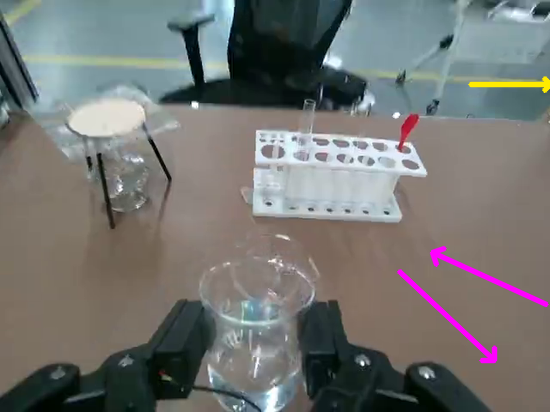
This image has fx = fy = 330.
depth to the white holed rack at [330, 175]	458 mm
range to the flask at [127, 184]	436 mm
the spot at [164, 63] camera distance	2537 mm
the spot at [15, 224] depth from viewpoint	422 mm
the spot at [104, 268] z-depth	391 mm
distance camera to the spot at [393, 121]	700 mm
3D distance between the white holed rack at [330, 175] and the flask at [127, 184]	271 mm
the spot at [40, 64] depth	2328 mm
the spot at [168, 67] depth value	2498 mm
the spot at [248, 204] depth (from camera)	488 mm
